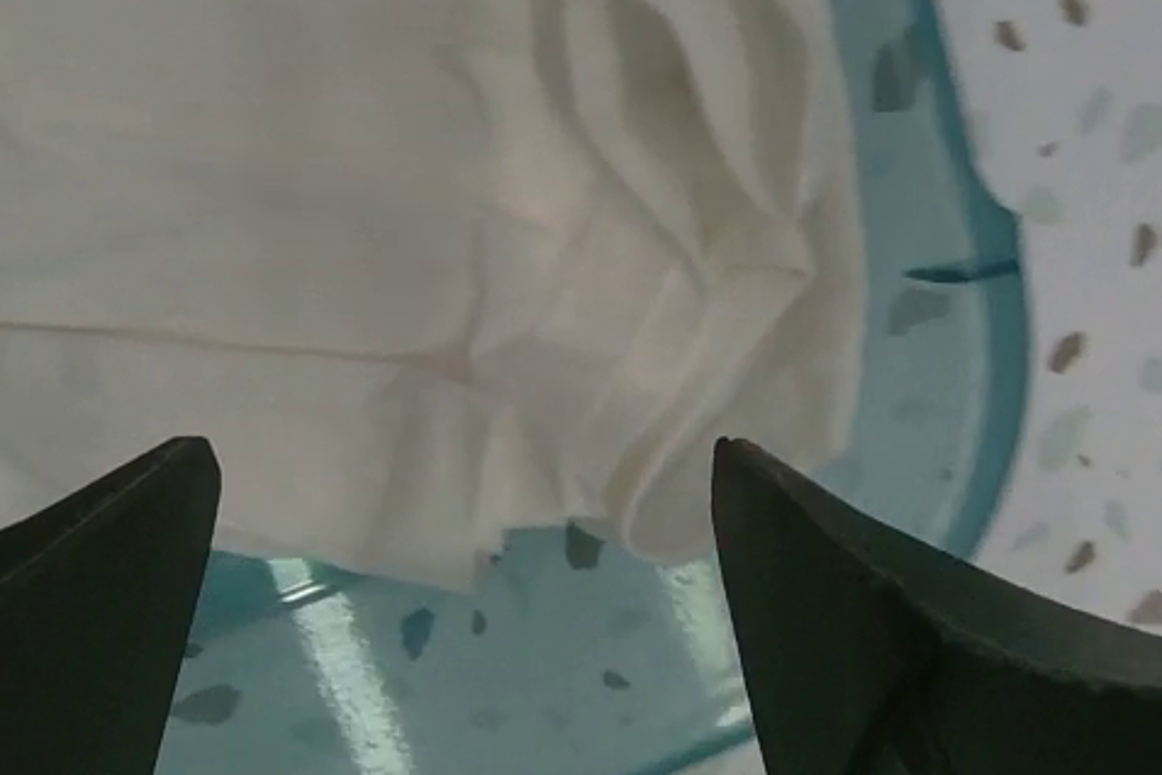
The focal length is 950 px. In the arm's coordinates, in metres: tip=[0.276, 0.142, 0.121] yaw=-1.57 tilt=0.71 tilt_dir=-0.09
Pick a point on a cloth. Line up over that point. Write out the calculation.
Cloth: at (320, 91)
Where the gripper would land: (444, 352)
Offset right in the image: about -0.030 m
Offset up in the image: about 0.064 m
Image right, in the arm's axes = (cos(yaw), sin(yaw)) = (cos(-1.57), sin(-1.57)) = (0.001, -1.000)
Image up, in the arm's axes = (-sin(yaw), cos(yaw)) = (1.000, 0.001)
Move = offset right * image right + offset up * image up = -0.030 * (0.001, -1.000) + 0.064 * (1.000, 0.001) = (0.064, 0.030) m
New position = tip + move = (0.276, 0.142) + (0.064, 0.030) = (0.340, 0.172) m
Distance to move = sqrt(0.064^2 + 0.030^2) = 0.071 m
Lined up to begin with (within 0.02 m)? 0.071 >= 0.02, so no
